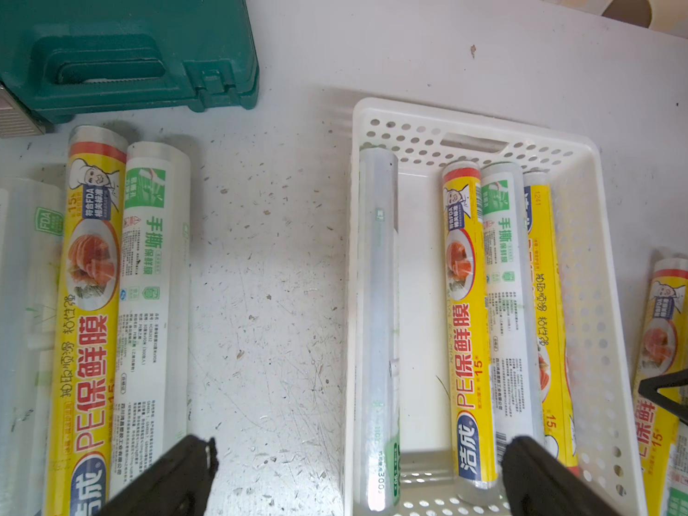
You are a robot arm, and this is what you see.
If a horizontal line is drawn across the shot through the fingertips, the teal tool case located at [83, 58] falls above it.
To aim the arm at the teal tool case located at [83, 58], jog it 0.238 m to the left and 0.125 m up.
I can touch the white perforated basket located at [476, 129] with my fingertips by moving 0.110 m to the right, 0.073 m up and 0.253 m forward.
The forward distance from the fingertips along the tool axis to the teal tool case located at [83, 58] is 0.257 m.
